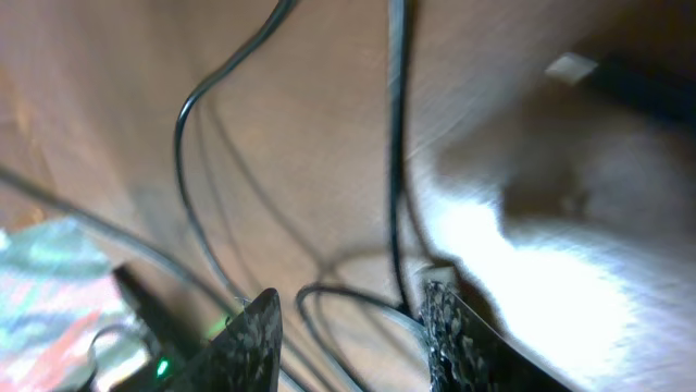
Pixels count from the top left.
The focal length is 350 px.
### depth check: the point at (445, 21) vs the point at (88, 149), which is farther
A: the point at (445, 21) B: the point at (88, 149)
B

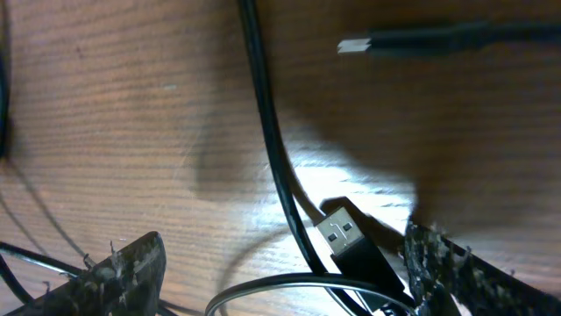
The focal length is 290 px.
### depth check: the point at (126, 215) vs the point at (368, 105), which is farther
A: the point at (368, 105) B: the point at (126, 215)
B

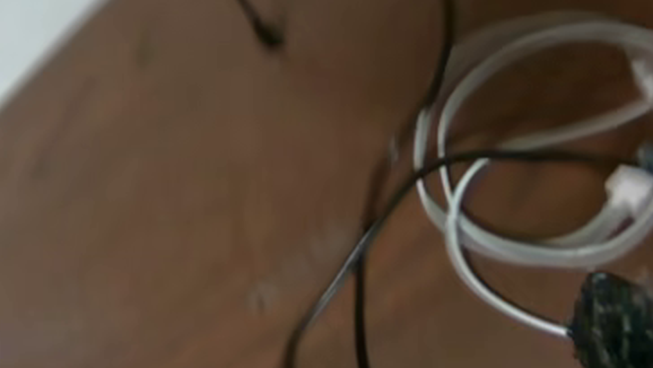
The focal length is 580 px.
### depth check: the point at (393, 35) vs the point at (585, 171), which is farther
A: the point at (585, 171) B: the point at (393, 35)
B

